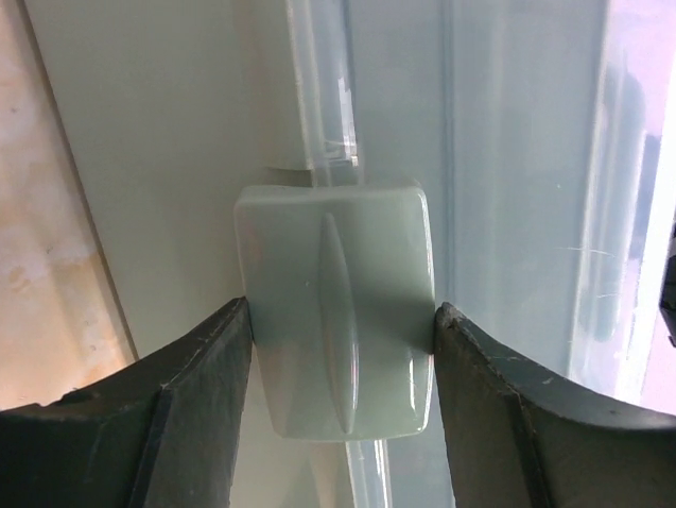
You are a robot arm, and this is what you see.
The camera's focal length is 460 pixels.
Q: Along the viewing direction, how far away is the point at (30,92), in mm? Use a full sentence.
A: From the lens, the point at (30,92) is about 168 mm away.
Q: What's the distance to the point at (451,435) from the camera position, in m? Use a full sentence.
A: From the lens, the point at (451,435) is about 0.120 m away.
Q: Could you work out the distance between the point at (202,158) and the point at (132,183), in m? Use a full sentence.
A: The distance from the point at (202,158) to the point at (132,183) is 0.036 m.
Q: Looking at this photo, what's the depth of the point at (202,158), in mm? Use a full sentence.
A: The estimated depth of the point at (202,158) from the camera is 159 mm.
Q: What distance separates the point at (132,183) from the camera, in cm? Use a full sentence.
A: In this image, the depth of the point at (132,183) is roughly 17.5 cm.
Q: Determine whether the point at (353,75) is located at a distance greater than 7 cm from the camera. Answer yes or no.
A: yes
